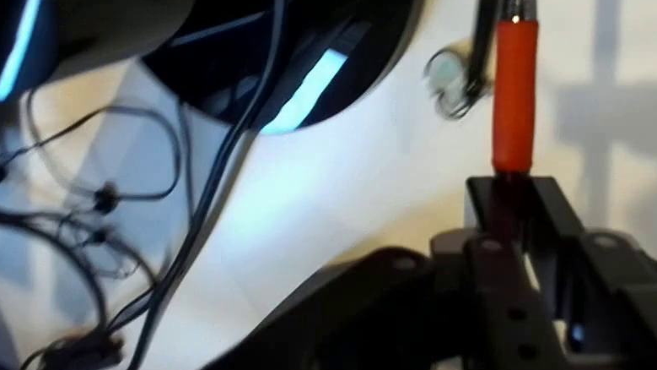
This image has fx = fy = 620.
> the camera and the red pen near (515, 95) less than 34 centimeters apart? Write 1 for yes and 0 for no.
1
